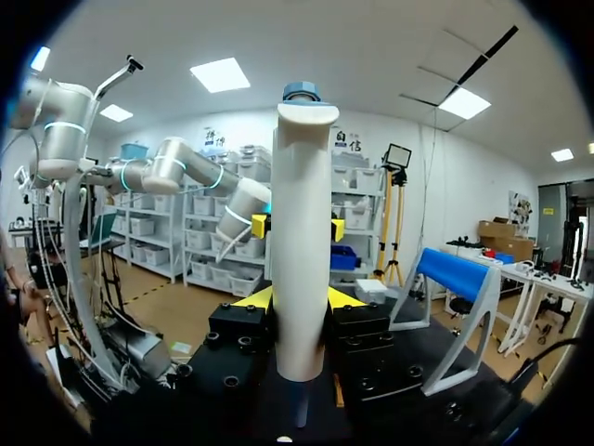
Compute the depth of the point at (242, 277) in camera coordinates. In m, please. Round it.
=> About 2.2 meters.
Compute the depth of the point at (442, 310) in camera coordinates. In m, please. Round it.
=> About 1.8 meters.
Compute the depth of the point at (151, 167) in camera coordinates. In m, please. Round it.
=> About 0.5 meters.
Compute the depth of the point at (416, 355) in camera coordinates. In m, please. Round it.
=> About 0.3 meters.
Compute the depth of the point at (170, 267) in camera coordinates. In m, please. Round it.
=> About 2.4 meters.
